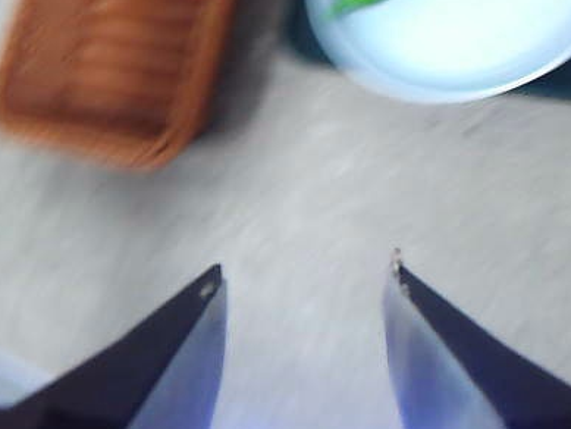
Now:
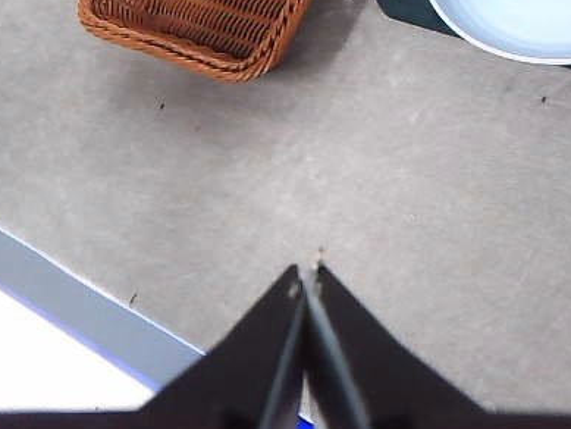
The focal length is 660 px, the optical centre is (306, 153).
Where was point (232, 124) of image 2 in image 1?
[167, 203]
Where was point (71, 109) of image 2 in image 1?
[6, 211]
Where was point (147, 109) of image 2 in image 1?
[80, 198]
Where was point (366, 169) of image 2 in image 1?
[306, 231]
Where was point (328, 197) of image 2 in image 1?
[273, 267]
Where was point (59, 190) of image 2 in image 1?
[8, 299]
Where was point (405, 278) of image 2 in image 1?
[364, 343]
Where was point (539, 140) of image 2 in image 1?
[474, 174]
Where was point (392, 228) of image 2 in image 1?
[343, 291]
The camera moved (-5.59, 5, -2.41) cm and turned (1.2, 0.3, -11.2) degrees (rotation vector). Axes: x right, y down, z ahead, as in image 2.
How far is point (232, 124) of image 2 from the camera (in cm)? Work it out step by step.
Same point in image 1: (167, 203)
Lens distortion: small
With the camera's turn undone = (167, 203) rotated by (-1.2, -0.3, 11.2) degrees = (155, 189)
Shift in x = 155 - 232 = -77 px
Pixels from centre = 155 - 306 = -151 px
Depth = (focal length * move right - pixels from centre * move ahead) / shift = (660 * (-5.59) - (-151) * (-2.41)) / (-77) = (-3689.4 - 363.91) / (-77) = -4053.31 / (-77) = 52.6 cm
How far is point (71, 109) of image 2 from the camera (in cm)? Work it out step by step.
Same point in image 1: (6, 211)
Lens distortion: small
With the camera's turn undone = (6, 211) rotated by (-1.2, -0.3, 11.2) degrees = (-5, 165)
Shift in x = -5 - 71 = -76 px
Pixels from centre = -5 - 306 = -311 px
Depth = (focal length * move right - pixels from centre * move ahead) / shift = (660 * (-5.59) - (-311) * (-2.41)) / (-76) = (-3689.4 - 749.51) / (-76) = -4438.91 / (-76) = 58.4 cm
